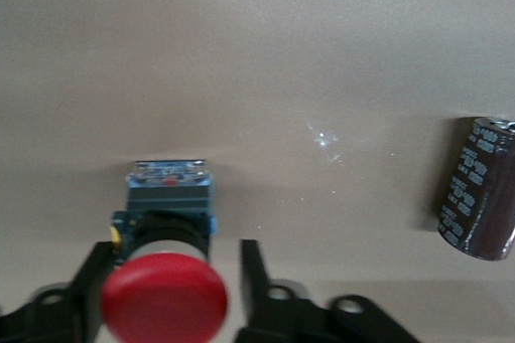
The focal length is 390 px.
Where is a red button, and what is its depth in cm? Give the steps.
Position in the image: (164, 301)
Edge pixels: (102, 301), (227, 301)
Apparent size = 227 − 102 = 125 px
True size ≈ 3.8 cm
Distance from the camera = focal length × true size / apparent size = 390 × 3.8 / 125 = 11.9 cm
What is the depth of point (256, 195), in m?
0.190
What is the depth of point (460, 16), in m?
0.167
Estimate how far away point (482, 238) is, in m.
0.175
